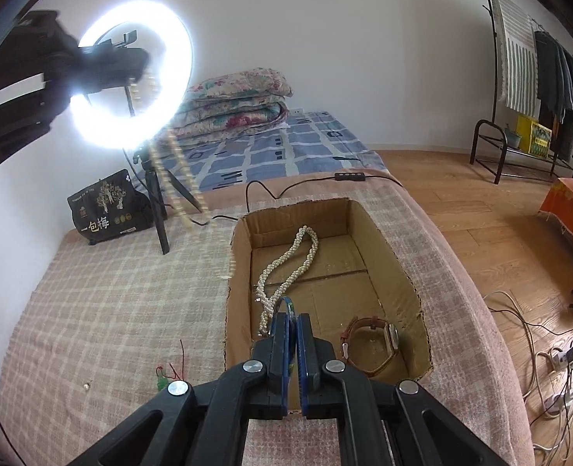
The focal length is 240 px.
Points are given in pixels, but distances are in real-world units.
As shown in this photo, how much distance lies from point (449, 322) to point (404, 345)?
7.4cm

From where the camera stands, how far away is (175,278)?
34.5cm

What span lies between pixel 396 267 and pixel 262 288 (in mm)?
159

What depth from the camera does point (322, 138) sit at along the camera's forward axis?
88.9 cm

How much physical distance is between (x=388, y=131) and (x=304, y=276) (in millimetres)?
1612

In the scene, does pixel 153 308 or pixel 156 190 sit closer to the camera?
pixel 153 308

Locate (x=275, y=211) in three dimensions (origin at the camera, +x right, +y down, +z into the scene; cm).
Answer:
(-1.5, -3.1, 34.2)

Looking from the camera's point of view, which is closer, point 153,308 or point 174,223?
point 153,308

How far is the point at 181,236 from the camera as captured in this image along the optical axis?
436 millimetres

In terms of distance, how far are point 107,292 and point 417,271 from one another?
512mm

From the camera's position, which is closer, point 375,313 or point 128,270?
point 375,313

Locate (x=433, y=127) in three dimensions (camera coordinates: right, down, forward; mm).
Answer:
(1104, -833, 1453)

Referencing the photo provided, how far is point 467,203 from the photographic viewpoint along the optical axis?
0.97m

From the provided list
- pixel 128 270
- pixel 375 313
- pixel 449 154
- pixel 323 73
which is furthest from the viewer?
pixel 449 154

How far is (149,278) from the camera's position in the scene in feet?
1.16

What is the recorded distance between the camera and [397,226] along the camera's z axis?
0.36m

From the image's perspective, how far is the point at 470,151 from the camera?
1.51 metres

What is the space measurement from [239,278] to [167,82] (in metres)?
0.31

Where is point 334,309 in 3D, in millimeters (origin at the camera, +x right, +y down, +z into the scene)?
(56, 88, 262)

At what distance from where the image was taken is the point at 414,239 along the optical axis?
330 mm

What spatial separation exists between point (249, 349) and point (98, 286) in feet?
1.18

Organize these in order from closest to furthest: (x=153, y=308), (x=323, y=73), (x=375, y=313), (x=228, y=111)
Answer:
(x=375, y=313), (x=153, y=308), (x=228, y=111), (x=323, y=73)

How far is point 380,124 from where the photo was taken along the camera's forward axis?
4.872ft
